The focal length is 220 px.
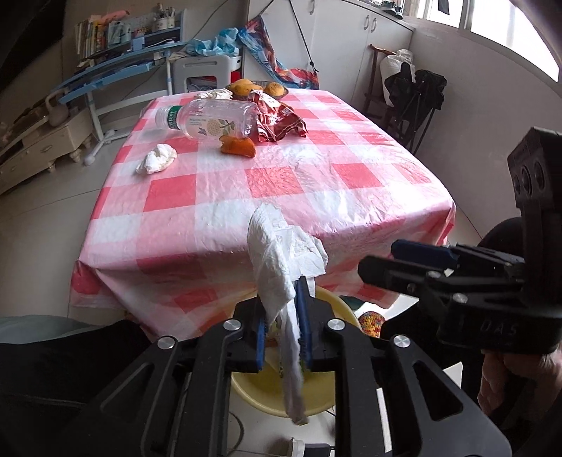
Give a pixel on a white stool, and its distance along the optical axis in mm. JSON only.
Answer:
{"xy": [207, 71], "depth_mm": 901}

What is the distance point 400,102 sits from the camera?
91.3cm

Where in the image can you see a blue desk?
(116, 66)

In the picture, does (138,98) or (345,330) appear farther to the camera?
(138,98)

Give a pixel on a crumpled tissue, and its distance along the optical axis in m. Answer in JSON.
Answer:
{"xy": [156, 160], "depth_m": 0.214}

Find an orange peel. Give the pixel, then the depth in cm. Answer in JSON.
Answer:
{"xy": [239, 146], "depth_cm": 24.7}

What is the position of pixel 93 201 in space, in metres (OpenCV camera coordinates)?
(-0.853, -0.122, 0.718)

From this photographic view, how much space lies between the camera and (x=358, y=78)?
1160 mm

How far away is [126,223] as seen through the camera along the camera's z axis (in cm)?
16.9

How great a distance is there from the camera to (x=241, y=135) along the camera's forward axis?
25.7 cm

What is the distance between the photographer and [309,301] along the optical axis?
93mm

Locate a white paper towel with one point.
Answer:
(281,253)

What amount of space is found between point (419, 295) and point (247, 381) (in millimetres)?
265

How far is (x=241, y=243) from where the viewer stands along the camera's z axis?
17.4 centimetres

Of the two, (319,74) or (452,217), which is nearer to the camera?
(452,217)

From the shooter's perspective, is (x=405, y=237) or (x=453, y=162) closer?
(x=405, y=237)

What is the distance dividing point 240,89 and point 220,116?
214 millimetres

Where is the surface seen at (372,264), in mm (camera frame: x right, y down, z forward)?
(54, 21, 116)

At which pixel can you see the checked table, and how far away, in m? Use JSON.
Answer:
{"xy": [281, 183], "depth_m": 0.229}

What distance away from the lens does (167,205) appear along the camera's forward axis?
0.189 metres

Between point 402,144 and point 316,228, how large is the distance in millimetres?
1385

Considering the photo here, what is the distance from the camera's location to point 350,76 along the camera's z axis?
3.751 ft

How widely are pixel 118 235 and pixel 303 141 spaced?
26.9cm
